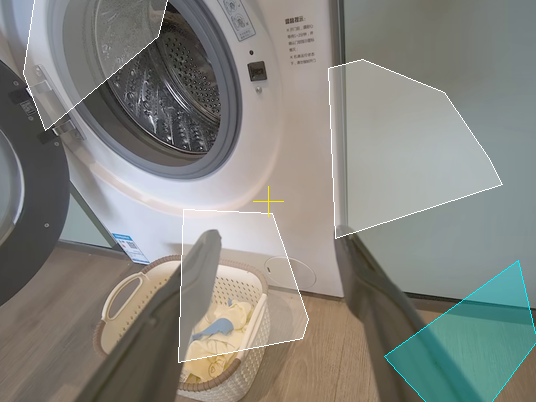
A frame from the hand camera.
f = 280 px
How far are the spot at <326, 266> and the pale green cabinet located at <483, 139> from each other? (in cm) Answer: 33.2
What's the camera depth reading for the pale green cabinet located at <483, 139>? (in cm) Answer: 30.3
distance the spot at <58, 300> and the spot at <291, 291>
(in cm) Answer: 68.6
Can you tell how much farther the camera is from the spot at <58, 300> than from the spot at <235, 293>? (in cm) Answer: 21.2
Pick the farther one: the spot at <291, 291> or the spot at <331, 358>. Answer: spot at <291, 291>
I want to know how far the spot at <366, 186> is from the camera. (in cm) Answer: 39.3
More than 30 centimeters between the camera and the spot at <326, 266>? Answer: yes
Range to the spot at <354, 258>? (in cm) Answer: 8.7
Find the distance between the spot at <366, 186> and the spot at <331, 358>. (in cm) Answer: 34.5
